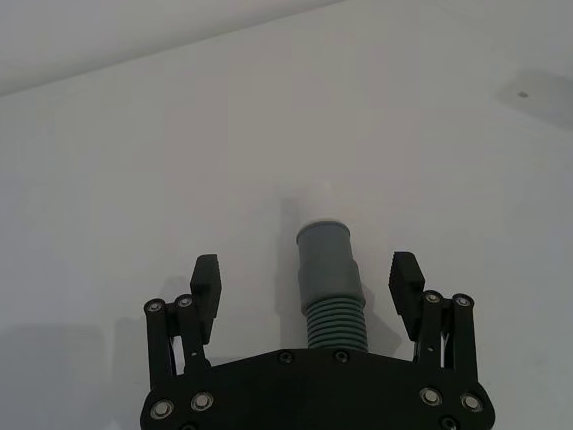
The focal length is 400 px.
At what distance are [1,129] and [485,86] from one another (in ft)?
1.192

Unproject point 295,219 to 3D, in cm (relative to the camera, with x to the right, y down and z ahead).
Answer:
(0.5, 0.3, 22.9)

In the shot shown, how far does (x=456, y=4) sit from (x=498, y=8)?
1.52 inches

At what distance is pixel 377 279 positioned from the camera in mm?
200

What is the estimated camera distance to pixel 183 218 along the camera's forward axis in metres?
0.240

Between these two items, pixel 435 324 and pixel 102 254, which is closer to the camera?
pixel 435 324

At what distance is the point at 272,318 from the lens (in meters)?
0.198

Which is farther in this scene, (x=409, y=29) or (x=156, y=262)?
(x=409, y=29)

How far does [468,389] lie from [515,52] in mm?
311

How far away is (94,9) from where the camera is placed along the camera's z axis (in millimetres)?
309

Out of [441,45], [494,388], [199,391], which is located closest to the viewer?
[199,391]

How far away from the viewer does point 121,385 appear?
187mm

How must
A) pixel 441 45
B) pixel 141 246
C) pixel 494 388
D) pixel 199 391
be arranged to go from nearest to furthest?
pixel 199 391
pixel 494 388
pixel 141 246
pixel 441 45

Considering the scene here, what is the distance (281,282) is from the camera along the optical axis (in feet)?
0.686

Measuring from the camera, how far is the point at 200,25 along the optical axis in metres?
0.355

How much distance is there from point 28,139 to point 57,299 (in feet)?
0.459

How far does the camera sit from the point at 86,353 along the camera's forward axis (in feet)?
0.647

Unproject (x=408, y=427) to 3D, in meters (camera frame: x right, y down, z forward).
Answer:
(0.031, 0.054, 0.097)

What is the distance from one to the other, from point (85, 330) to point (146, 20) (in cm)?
25.7

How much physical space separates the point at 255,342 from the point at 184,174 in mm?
124

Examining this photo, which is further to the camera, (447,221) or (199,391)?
(447,221)

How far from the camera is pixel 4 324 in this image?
21.1 cm

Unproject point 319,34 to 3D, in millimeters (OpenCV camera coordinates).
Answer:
(28, -153, 334)
